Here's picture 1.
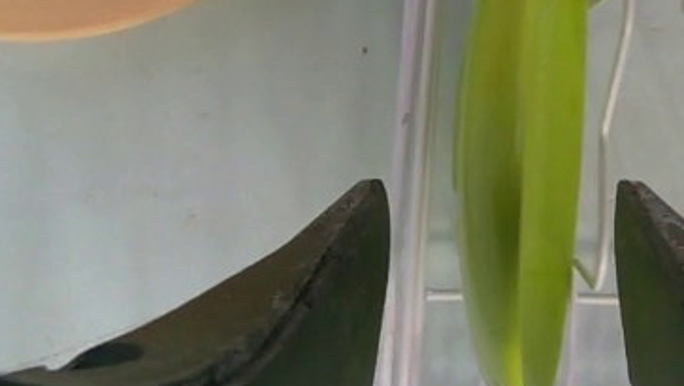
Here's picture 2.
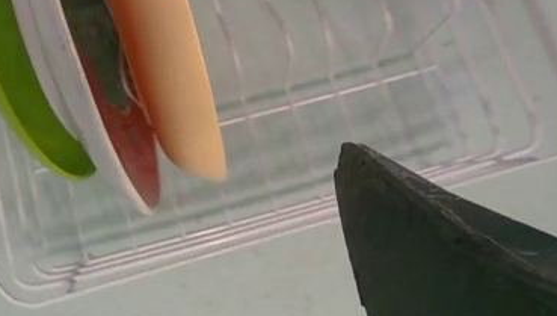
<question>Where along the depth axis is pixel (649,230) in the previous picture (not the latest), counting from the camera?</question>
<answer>11.0 cm</answer>
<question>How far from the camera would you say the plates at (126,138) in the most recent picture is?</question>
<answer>26.3 cm</answer>
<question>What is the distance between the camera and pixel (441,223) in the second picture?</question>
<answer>10.5 cm</answer>
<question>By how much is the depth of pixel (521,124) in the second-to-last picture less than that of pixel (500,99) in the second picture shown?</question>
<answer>32.4 cm</answer>
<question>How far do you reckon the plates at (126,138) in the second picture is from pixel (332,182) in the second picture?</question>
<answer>20.7 cm</answer>
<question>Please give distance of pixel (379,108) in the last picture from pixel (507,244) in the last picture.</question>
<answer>36.9 cm</answer>
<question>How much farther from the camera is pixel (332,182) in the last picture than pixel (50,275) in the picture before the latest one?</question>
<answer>15.6 cm</answer>
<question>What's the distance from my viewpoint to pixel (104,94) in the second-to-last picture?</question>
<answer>28.4 cm</answer>
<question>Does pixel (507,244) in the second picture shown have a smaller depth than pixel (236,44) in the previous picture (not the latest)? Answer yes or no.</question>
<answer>yes</answer>
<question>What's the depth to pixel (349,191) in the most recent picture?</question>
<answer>14.6 cm</answer>
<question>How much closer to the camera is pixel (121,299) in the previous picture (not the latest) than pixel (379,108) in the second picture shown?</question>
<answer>17.3 cm</answer>
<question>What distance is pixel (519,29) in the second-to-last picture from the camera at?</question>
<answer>16.1 cm</answer>
